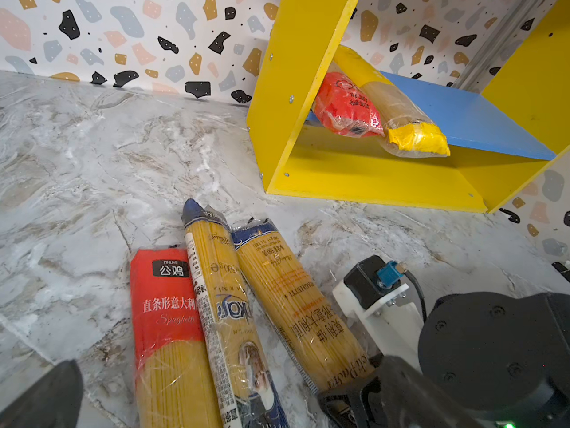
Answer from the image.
Question: Report the point-to-point distance between the point at column 94, row 292 and the point at column 164, row 294.
(A) 4.1 cm
(B) 8.1 cm
(C) 15.8 cm
Answer: (B)

Question: Report the point-to-point distance between the point at column 544, row 158 and the point at column 336, row 157.
(A) 34.5 cm
(B) 23.5 cm
Answer: (A)

Question: Report the point-to-point distance between the point at column 489, row 313 and the point at column 355, row 186.
(A) 41.6 cm
(B) 139.4 cm
(C) 76.2 cm
Answer: (A)

Question: Depth-wise, the point at column 544, row 158 or the point at column 489, row 313: which comes first?
(A) the point at column 489, row 313
(B) the point at column 544, row 158
Answer: (A)

Question: Is the point at column 336, row 157 nearer the camera than the point at column 457, row 322, or is it the reverse?
(A) the point at column 457, row 322
(B) the point at column 336, row 157
Answer: (A)

Question: Tell me the distance from the viewpoint to the point at column 355, row 186.
(A) 57.8 cm
(B) 98.6 cm
(C) 168.2 cm
(D) 33.8 cm
Answer: (A)

